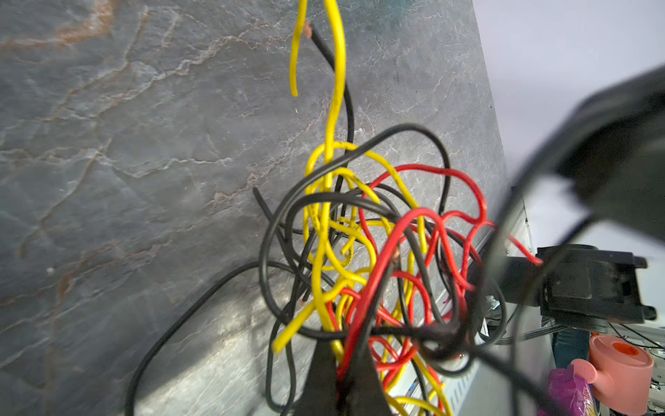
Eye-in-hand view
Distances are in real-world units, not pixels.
**Question:** Any idea how far the spot at (542, 233) is from the spot at (84, 250)? A rough figure will do.
**Answer:** 31 inches

**Question:** I need to know which of the spot at (226, 344) and the spot at (84, 250) is farther from the camera.
**Answer:** the spot at (226, 344)

**Question:** Tell me the depth offset from the spot at (225, 199) to the spot at (542, 233). A rough figure will do.
**Answer:** 17 inches

**Question:** Camera-to-spot at (514, 287) range? A rough figure will do.
**Answer:** 12 inches

**Question:** What's the depth to the spot at (194, 227)? A rough figure will do.
**Answer:** 5 inches

**Question:** How far does the camera sit from the spot at (260, 377)? A rough figure will do.
**Answer:** 6 inches

